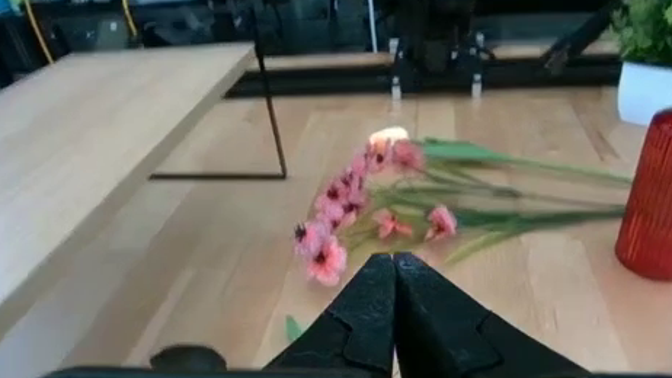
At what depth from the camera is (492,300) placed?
0.335m

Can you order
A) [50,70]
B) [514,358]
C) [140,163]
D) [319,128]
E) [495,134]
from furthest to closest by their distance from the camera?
[319,128]
[495,134]
[50,70]
[140,163]
[514,358]

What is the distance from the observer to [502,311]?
0.327 m

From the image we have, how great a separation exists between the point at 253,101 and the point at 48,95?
0.346 metres

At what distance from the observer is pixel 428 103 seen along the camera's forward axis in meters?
0.620

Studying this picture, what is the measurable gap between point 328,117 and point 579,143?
0.981 ft

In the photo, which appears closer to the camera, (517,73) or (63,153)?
(63,153)

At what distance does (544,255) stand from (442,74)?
1.100 ft

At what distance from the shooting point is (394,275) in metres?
0.091

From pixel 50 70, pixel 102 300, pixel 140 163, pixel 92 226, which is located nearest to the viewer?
pixel 92 226

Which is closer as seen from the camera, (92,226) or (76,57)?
(92,226)

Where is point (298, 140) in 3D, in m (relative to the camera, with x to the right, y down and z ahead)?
(-0.045, -0.059, 0.575)

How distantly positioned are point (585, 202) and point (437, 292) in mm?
390

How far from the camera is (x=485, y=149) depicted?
0.489 metres

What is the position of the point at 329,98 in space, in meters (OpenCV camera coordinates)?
(-0.009, -0.129, 0.671)

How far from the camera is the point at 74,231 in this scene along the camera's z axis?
8.27 inches

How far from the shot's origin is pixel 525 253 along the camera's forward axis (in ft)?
1.218

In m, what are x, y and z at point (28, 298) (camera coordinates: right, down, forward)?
(-0.122, 0.044, 0.184)

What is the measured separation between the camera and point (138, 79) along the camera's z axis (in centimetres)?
37.8

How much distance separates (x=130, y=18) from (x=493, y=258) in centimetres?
179.3

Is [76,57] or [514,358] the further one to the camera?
[76,57]

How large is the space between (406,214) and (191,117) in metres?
0.197

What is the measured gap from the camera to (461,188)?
44.5 centimetres
